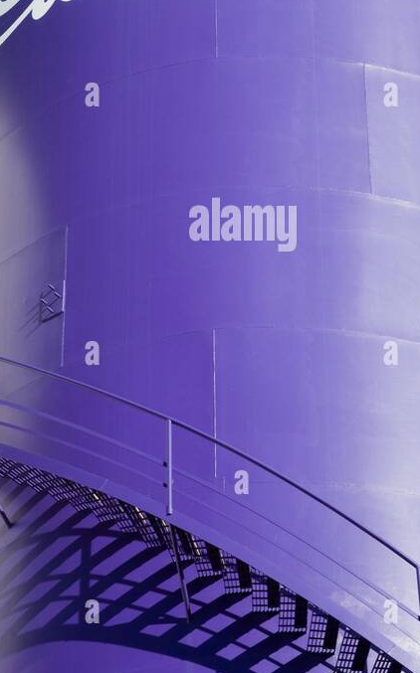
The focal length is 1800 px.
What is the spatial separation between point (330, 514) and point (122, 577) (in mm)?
2105

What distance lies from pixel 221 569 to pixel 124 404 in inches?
81.6

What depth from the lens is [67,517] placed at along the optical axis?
1812 centimetres

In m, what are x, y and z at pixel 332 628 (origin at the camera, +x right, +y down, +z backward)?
(1.12, 2.67, -16.54)

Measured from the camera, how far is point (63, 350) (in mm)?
18877

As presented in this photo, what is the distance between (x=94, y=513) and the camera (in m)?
17.9

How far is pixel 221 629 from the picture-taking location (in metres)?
17.0

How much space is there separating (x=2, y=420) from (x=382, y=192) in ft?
15.4

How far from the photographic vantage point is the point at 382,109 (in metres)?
19.7

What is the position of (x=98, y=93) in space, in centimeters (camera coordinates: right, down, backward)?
(-126, -273, -2014)

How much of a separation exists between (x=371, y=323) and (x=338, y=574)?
2.75 meters

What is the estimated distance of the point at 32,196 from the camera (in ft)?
66.0

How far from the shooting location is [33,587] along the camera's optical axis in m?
18.0

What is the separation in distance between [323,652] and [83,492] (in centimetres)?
283

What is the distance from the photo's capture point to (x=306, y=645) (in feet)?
55.3

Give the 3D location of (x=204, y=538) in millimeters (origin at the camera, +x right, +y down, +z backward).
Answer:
(-49, 1846, -16535)

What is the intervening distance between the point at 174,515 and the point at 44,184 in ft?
16.3

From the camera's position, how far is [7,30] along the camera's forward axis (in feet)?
71.4
